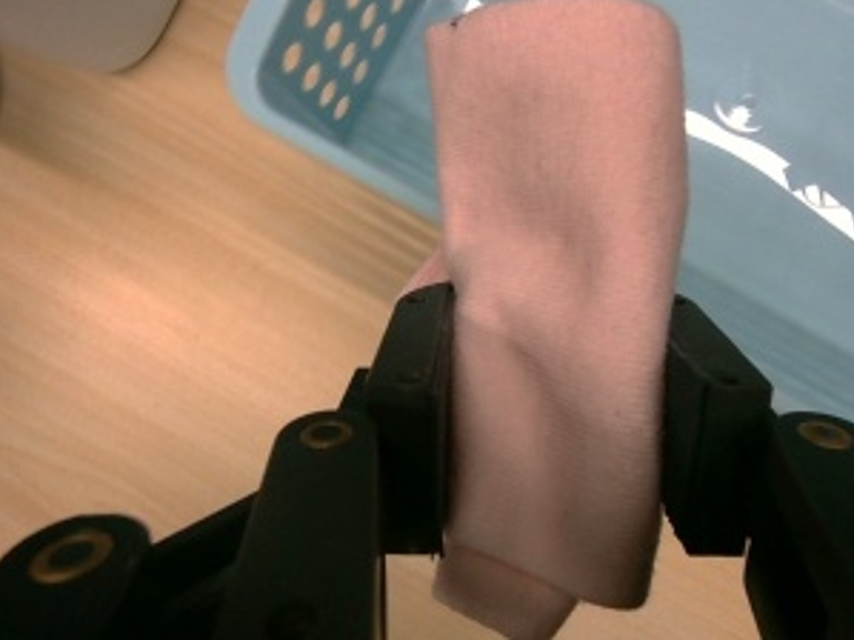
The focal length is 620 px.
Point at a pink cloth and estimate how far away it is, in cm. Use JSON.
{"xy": [552, 67], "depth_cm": 8.1}
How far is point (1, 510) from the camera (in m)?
0.262
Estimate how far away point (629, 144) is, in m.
0.079
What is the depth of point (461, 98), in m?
0.087
